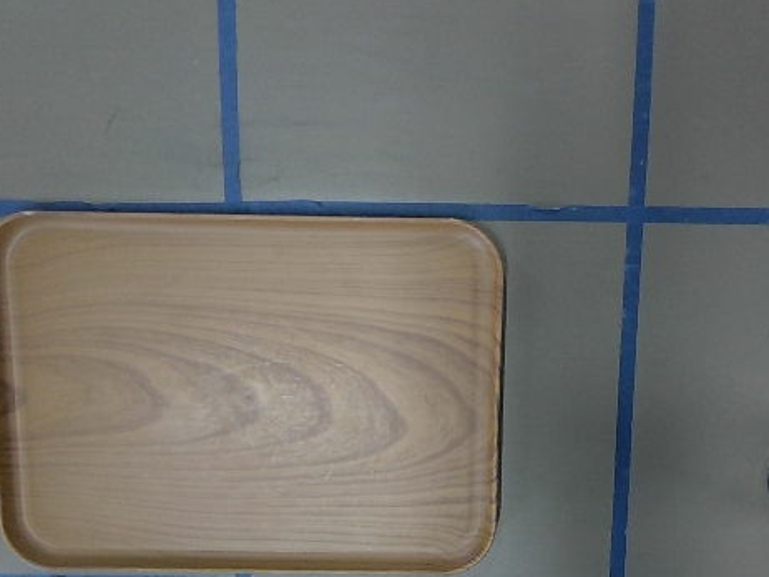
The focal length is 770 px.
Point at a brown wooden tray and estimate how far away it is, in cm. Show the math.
Pixel: (230, 391)
Endpoints: (239, 567), (244, 216)
Span in the image = √((244 - 239)² + (567 - 216)²) = 351 px
Actual span ≈ 22.4 cm
Depth = focal length × actual span / span in the image = 770 × 22.4 / 351 = 49.1 cm
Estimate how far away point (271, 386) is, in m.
0.48
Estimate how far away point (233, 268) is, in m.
0.47
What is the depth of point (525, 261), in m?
0.47
